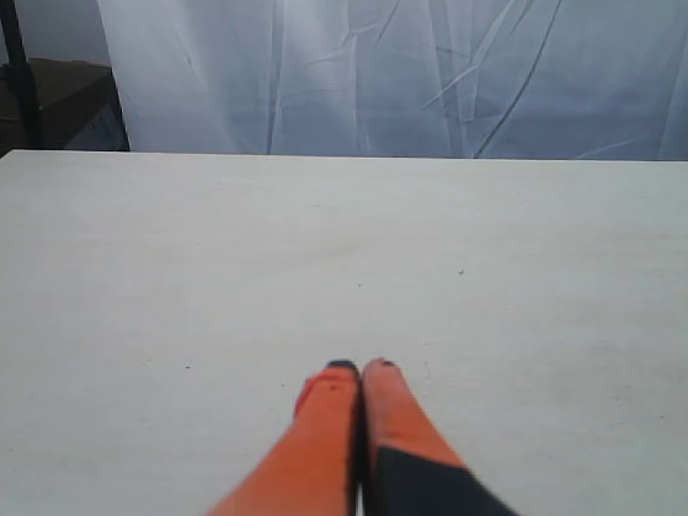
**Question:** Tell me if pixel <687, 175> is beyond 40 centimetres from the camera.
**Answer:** Yes.

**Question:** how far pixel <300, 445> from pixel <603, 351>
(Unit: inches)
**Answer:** They're about 14.9 inches apart.

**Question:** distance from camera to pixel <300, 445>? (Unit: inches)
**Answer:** Estimated at 3.3 inches.

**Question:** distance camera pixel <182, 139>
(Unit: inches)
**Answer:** It's about 32.6 inches away.

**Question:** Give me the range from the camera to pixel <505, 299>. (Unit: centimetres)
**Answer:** I'd say 46.3 centimetres.

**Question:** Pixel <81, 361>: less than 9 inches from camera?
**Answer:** No.

